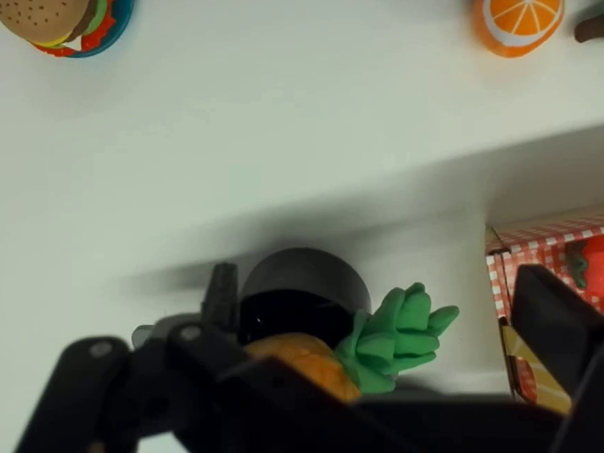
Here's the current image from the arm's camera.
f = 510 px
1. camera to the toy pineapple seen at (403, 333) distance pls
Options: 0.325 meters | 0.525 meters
0.325 meters
